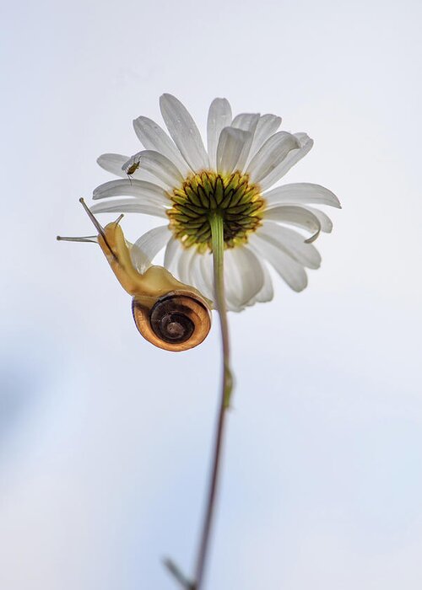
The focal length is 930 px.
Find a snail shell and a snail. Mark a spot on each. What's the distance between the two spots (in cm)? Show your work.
Snail shell: at (174, 320), depth ≈ 17.3 cm
Snail: at (154, 293), depth ≈ 18.0 cm
Offset across the image ≈ 0.7 cm
Depth offset = 18.0 − 17.3 = 0.7 cm
Total distance = √(offset across the image² + depth offset²) = √(0.7² + 0.7²) = 1.0 cm
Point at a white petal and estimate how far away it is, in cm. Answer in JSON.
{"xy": [184, 132], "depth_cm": 19.3}
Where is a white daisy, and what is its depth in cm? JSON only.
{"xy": [221, 189], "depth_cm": 19.8}
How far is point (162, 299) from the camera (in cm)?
17.6
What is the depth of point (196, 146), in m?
0.194
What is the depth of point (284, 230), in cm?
20.6
